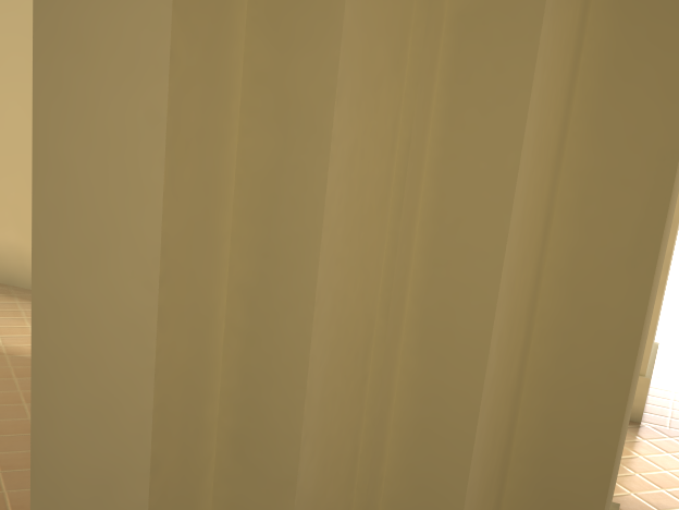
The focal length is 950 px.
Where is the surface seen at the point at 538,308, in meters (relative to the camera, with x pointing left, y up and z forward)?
(-0.86, -0.23, 4.07)

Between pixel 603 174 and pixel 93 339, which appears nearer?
pixel 93 339

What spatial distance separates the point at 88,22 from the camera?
2235 millimetres

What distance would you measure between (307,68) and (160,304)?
0.68m

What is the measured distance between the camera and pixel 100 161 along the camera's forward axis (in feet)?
7.46

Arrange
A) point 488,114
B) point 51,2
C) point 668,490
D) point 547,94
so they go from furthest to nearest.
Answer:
1. point 668,490
2. point 547,94
3. point 488,114
4. point 51,2

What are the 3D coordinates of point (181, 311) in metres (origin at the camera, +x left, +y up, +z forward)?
(0.39, -0.14, 2.38)

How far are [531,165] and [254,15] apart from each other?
1.19m

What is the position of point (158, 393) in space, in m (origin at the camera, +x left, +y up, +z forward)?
(0.44, -0.34, 2.33)

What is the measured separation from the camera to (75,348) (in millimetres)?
2378

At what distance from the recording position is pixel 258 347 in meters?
2.59

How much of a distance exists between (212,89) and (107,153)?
0.98 ft

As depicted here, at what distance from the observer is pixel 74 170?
7.56 feet

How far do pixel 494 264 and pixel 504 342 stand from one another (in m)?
0.42

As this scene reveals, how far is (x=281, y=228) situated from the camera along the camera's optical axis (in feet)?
8.26

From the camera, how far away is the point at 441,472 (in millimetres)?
3265

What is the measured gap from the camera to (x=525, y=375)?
4099 millimetres

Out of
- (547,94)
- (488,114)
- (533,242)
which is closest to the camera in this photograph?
(488,114)

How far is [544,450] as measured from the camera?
4.14m

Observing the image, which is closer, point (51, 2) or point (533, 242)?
point (51, 2)

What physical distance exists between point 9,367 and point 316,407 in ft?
19.8

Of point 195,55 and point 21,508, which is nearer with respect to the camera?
point 195,55

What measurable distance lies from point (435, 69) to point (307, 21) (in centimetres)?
74
